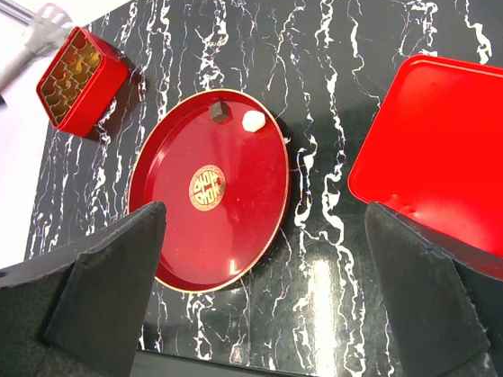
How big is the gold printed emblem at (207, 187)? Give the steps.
Real span ≈ 7.0 cm
Edges: (207, 165), (207, 210)
Apparent span = 210 − 165 = 45 px
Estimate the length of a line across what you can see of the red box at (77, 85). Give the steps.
Real span ≈ 20.2 cm
Edges: (52, 124), (106, 43)
Apparent span = √((106 − 52)² + (124 − 43)²) = 97 px
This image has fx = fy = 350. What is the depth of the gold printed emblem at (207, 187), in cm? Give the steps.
Depth = focal length × real span / apparent span = 350 × 7.0 / 45 = 54.4 cm
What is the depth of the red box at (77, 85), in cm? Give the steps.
Depth = focal length × real span / apparent span = 350 × 20.2 / 97 = 72.9 cm
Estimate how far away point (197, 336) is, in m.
0.487
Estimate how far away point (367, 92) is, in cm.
44.6
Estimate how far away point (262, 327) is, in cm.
44.2
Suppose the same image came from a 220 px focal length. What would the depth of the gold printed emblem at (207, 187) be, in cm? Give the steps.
Depth = focal length × real span / apparent span = 220 × 7.0 / 45 = 34.2 cm
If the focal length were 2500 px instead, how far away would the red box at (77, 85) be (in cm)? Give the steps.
Depth = focal length × real span / apparent span = 2500 × 20.2 / 97 = 520.6 cm
